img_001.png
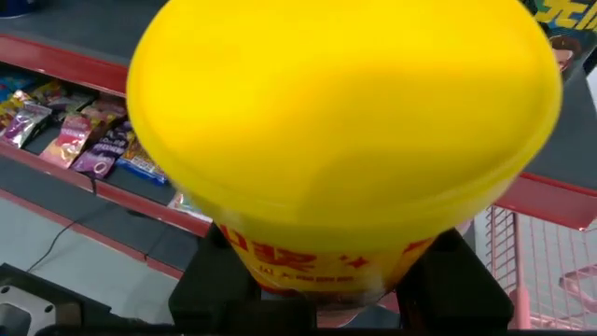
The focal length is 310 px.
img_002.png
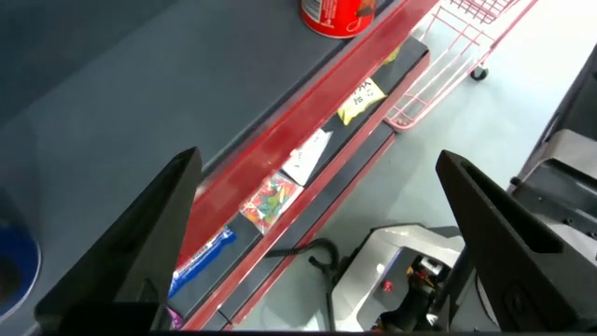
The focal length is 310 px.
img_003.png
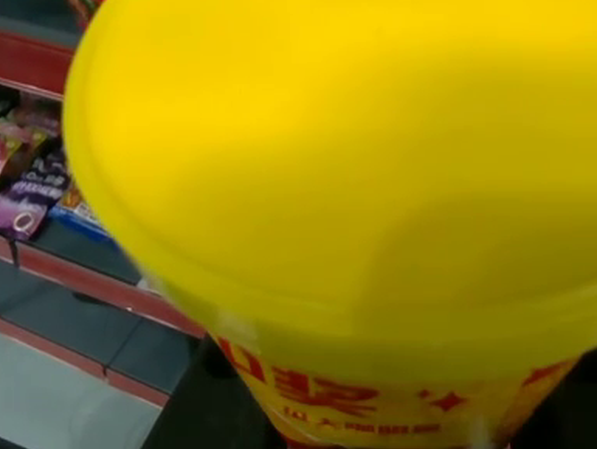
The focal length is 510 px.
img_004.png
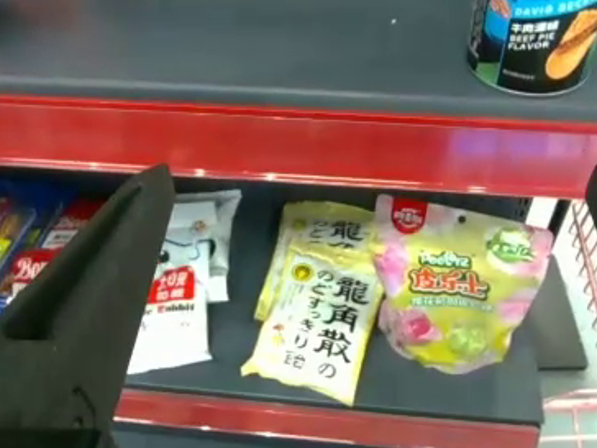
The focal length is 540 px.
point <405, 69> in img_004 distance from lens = 28.6 cm.
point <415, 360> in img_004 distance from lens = 61.9 cm.
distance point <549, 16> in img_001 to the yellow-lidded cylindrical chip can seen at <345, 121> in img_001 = 23.7 cm.
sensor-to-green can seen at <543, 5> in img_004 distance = 23.0 cm.
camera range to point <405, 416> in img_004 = 58.9 cm.
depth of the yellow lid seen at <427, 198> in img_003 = 4.5 cm.
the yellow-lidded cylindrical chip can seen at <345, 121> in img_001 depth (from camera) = 4.8 cm.
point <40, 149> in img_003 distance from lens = 93.7 cm.
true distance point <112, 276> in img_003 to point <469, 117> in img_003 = 78.0 cm.
